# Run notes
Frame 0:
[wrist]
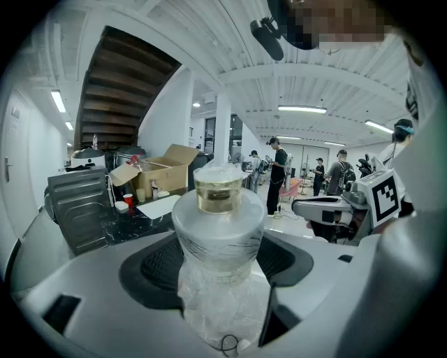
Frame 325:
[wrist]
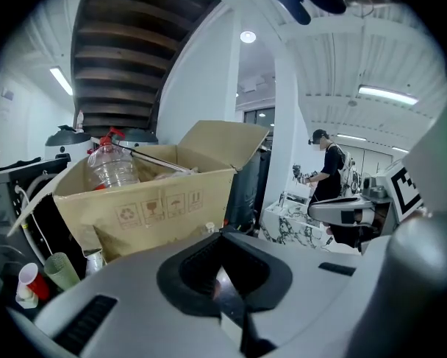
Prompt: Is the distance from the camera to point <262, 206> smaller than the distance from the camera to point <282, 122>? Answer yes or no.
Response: No.

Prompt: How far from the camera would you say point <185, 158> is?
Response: It's roughly 2.2 ft from the lens.

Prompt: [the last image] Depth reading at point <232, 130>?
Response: Maybe 1.8 ft.

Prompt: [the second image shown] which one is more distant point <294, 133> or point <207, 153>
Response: I think point <294, 133>.

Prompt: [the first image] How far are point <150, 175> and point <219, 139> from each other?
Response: roughly 5.3 ft

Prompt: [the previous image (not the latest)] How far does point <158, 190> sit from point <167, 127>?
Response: 3.9 ft or so.

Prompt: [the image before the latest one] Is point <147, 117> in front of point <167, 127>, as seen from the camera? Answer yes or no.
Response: No.

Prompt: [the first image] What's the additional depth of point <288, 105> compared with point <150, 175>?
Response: Looks like 3.6 ft.

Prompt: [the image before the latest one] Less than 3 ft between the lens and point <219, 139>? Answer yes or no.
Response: No.

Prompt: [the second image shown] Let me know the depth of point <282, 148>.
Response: I'd estimate 3.9 ft.

